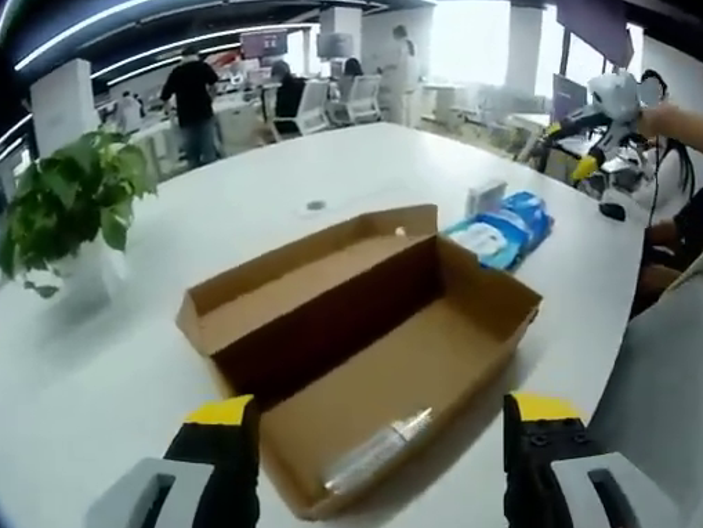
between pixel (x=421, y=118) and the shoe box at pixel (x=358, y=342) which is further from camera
pixel (x=421, y=118)

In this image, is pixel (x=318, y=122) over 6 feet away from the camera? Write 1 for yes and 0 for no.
1

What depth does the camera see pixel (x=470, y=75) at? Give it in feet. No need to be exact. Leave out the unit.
13

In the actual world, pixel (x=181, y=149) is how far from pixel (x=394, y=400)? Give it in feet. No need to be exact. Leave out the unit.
10

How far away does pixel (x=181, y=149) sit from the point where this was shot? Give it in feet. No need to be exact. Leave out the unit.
8

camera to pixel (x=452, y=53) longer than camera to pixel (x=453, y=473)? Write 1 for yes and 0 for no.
1

